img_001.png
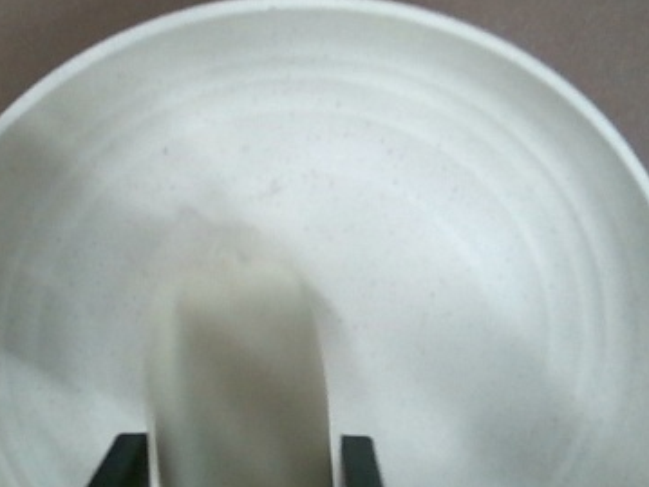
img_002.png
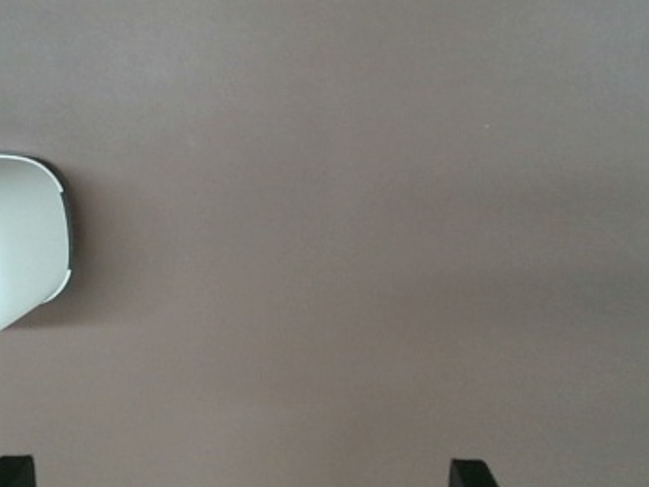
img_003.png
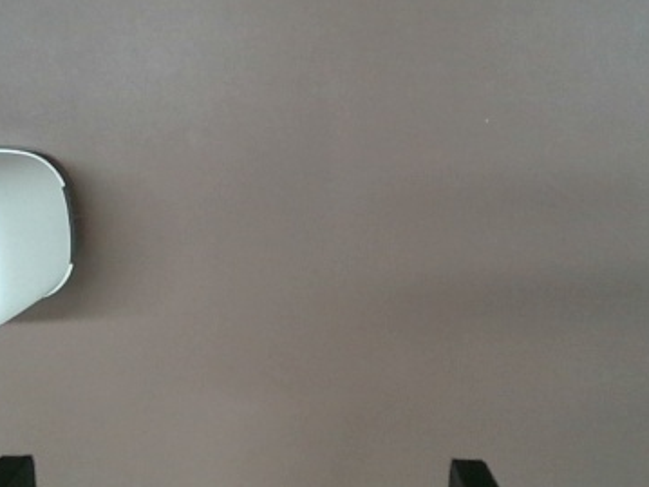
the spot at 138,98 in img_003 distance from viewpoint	61 centimetres
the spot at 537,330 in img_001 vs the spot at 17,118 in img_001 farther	the spot at 537,330 in img_001
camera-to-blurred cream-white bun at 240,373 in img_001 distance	17 centimetres
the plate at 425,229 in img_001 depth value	18 centimetres
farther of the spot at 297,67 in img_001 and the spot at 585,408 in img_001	the spot at 585,408 in img_001
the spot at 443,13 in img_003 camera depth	59 centimetres
